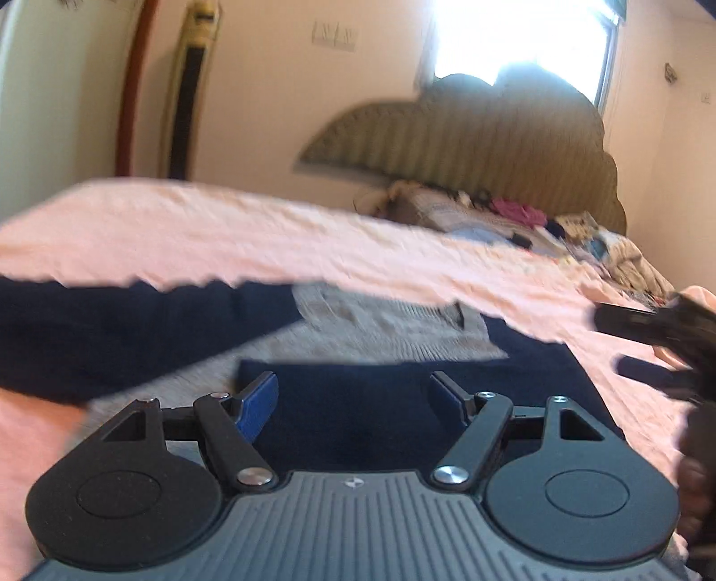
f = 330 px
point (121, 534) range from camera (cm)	4
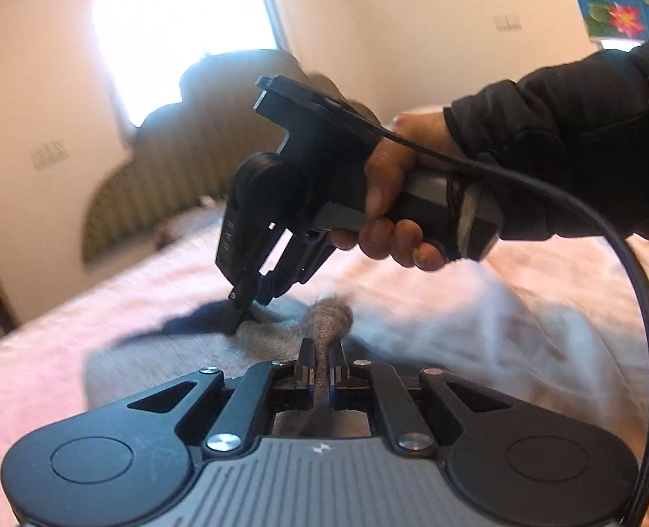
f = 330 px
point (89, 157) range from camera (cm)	114
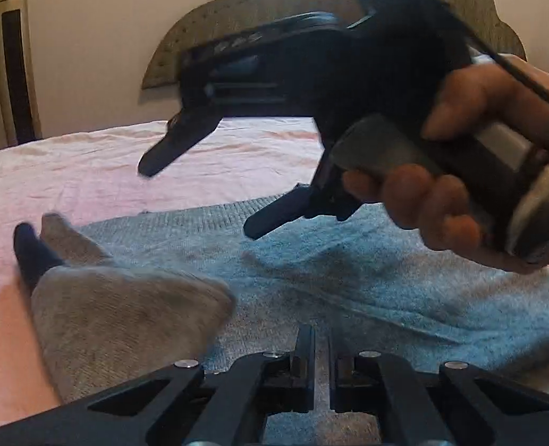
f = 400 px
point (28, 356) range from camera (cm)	21
